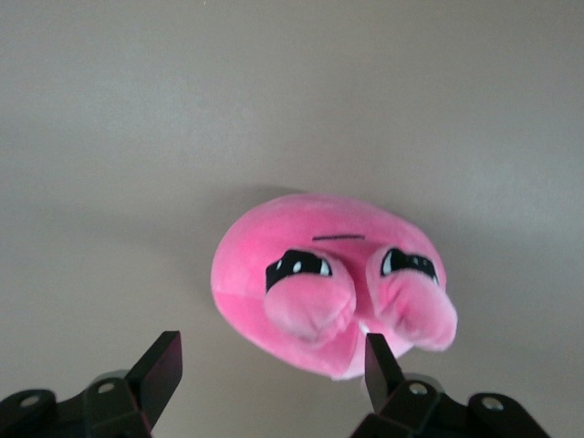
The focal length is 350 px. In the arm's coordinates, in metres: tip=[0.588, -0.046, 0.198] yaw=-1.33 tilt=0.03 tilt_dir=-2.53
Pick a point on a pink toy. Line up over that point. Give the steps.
Pink toy: pixel (315, 271)
Spot straight below the gripper: (275, 330)
Error right in the picture ≈ 0.022 m
Error up in the picture ≈ 0.032 m
Picture right, in the arm's axes = (cos(yaw), sin(yaw)) = (cos(-1.33), sin(-1.33)) = (0.238, -0.971)
Picture up, in the arm's axes = (-sin(yaw), cos(yaw)) = (0.971, 0.238)
Move = error right × picture right + error up × picture up = 0.022 × (0.238, -0.971) + 0.032 × (0.971, 0.238) = (0.036, -0.014) m
Target = tip + move = (0.588, -0.046) + (0.036, -0.014) = (0.624, -0.060) m
Distance to move = √(0.036² + (-0.014)²) = 0.039 m
Already lined up (within 0.02 m)? 0.039 ≥ 0.02, so no
